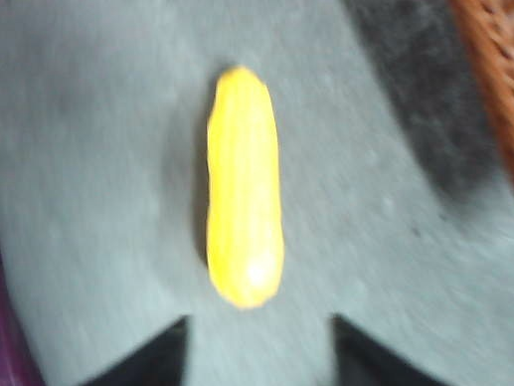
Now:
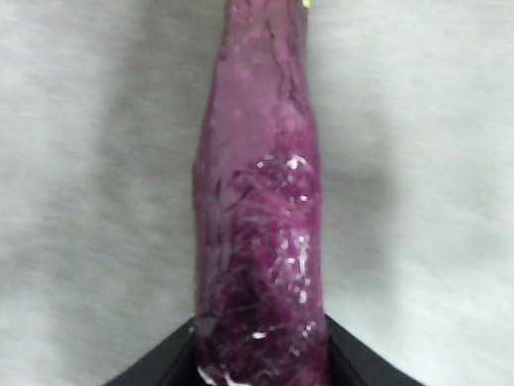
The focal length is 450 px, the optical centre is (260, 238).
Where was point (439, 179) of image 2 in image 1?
[118, 228]
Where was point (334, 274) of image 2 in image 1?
[64, 297]
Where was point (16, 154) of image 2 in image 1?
out of view
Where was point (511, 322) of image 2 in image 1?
[184, 299]
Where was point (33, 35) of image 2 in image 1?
out of view
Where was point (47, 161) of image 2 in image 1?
out of view
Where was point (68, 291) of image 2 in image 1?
out of view
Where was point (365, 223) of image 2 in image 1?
[77, 262]
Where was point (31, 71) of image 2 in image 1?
out of view
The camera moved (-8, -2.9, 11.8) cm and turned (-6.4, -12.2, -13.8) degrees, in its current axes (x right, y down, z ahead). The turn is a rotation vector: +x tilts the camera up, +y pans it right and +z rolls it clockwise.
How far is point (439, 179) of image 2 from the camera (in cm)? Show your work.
In image 1: (118, 228)
Lens distortion: small
With the camera's turn undone = (118, 228) rotated by (6.4, 12.2, 13.8) degrees = (228, 158)
Shift in x = 228 - 439 = -211 px
Pixels from centre = 228 - 260 = -32 px
Depth = (focal length × move right - pixels from centre × move ahead) / shift = (450 × (-8) - (-32) × 11.8) / (-211) = (-3600 - (-377.6)) / (-211) = -3222.4 / (-211) = 15.3 cm
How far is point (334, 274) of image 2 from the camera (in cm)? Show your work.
In image 1: (64, 297)
Lens distortion: small
With the camera's turn undone = (64, 297) rotated by (6.4, 12.2, 13.8) degrees = (168, 210)
Shift in x = 168 - 334 = -166 px
Pixels from centre = 168 - 260 = -92 px
Depth = (focal length × move right - pixels from centre × move ahead) / shift = (450 × (-8) - (-92) × 11.8) / (-166) = (-3600 - (-1085.6)) / (-166) = -2514.4 / (-166) = 15.1 cm
